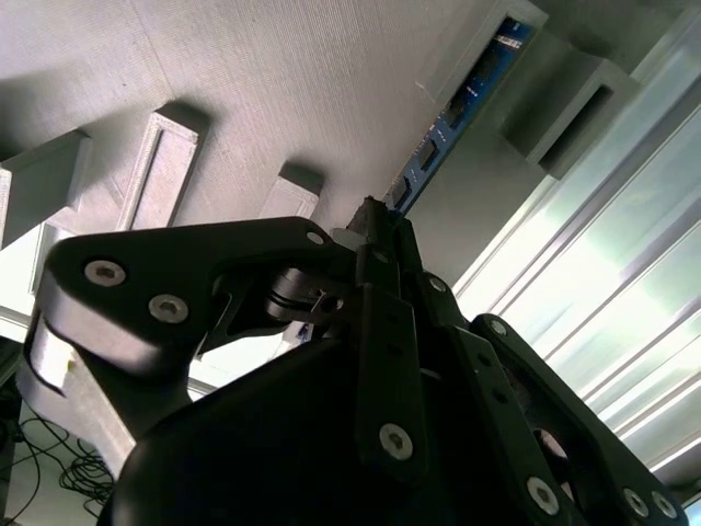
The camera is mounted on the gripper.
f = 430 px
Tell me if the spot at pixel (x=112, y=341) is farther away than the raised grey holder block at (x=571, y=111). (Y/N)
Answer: N
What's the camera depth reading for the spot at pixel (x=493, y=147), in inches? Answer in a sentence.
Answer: Looking through the camera, the spot at pixel (x=493, y=147) is about 6.3 inches away.
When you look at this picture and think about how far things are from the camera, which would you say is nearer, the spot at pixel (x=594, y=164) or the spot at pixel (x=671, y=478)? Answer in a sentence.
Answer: Of the spot at pixel (x=594, y=164) and the spot at pixel (x=671, y=478), the lower depth value goes to the spot at pixel (x=594, y=164).
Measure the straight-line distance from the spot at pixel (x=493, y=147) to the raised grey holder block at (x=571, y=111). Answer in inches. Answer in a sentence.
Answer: Going straight from the spot at pixel (x=493, y=147) to the raised grey holder block at (x=571, y=111) covers 1.3 inches.
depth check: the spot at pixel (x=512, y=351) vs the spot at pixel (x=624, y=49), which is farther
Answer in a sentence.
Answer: Looking at the spot at pixel (x=512, y=351) and the spot at pixel (x=624, y=49), the one further back is the spot at pixel (x=624, y=49).
